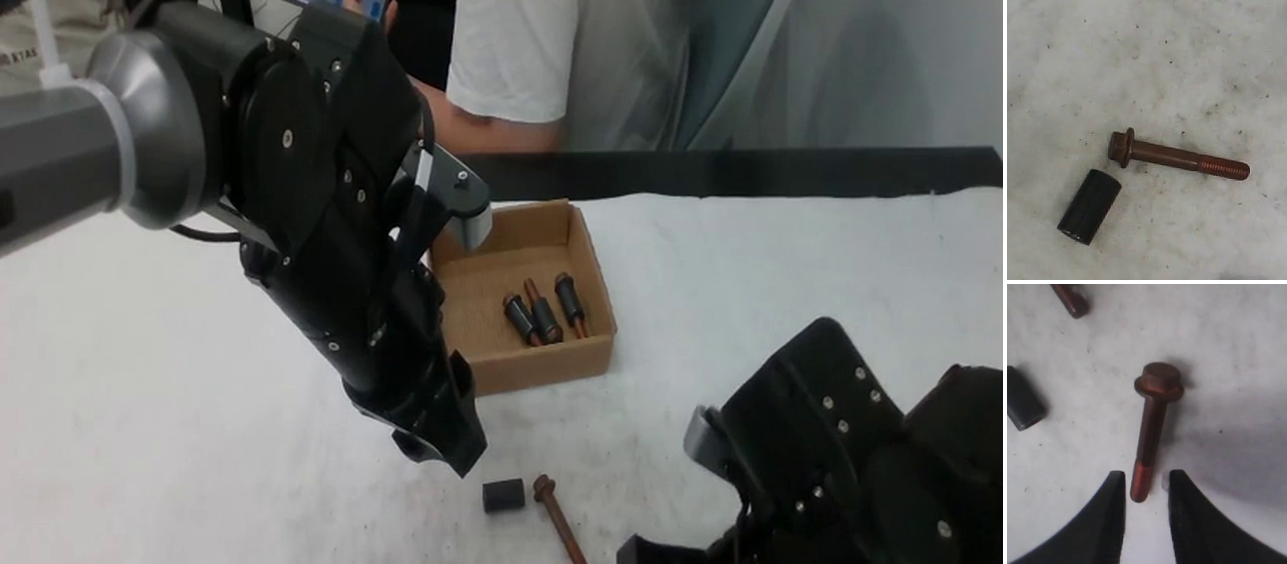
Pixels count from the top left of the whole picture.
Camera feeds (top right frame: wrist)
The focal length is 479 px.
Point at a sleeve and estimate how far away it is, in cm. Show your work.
Pixel: (1089, 206)
Endpoints: (1071, 238), (1107, 174)
Size in pixels = √((1107 - 1071)² + (238 - 174)²) = 73 px
Actual size ≈ 3.5 cm
Distance from the camera = focal length · actual size / size in pixels = 479 · 3.5 / 73 = 23.0 cm
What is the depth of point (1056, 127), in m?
0.239
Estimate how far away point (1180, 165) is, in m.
0.240
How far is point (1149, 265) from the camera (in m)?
0.240
